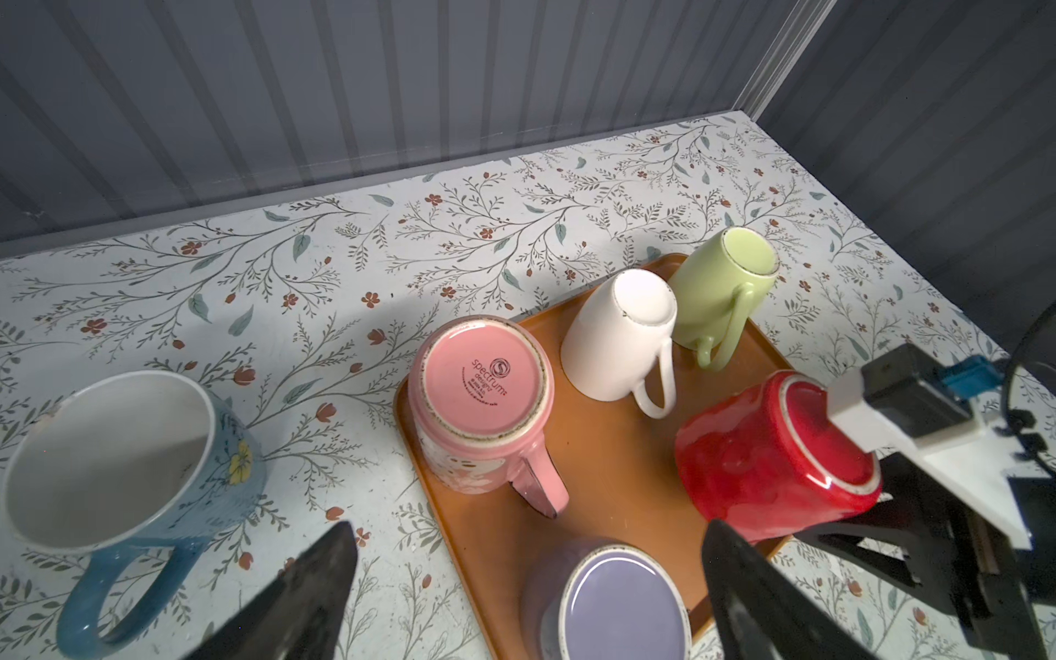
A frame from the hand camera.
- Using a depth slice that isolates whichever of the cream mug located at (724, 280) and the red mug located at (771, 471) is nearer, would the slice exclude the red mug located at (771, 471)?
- No
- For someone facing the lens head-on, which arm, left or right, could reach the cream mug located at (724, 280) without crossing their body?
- Left
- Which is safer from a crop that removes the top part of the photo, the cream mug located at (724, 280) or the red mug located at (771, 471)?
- The red mug
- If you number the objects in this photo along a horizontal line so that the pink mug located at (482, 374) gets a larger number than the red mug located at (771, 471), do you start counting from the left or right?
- Right
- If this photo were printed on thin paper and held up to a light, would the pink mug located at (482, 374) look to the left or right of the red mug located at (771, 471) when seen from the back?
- Right
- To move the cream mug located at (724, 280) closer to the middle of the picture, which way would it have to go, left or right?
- Left
